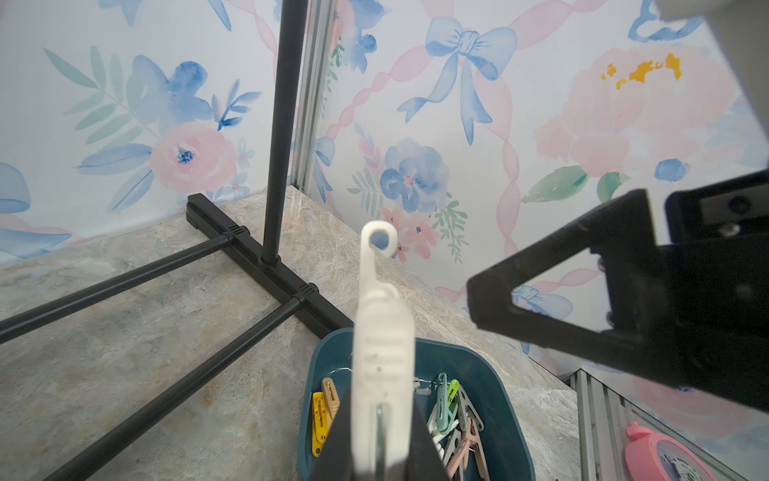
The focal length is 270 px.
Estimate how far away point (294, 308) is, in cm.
37.3
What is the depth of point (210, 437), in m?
0.269
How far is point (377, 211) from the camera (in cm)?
63.2
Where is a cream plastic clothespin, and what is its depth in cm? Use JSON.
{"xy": [369, 423], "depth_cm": 6.6}
